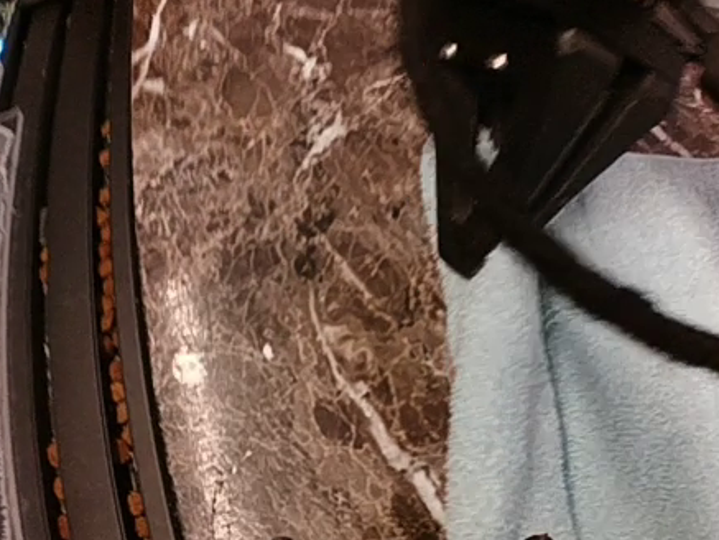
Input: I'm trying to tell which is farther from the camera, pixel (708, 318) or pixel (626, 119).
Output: Pixel (708, 318)
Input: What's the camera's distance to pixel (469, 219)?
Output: 15.6 centimetres
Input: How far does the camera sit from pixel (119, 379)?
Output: 18.4 centimetres
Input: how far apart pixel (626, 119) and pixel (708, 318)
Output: 8.0 centimetres
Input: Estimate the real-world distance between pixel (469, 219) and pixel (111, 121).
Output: 17.4 centimetres
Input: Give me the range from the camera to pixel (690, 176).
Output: 19.1 centimetres
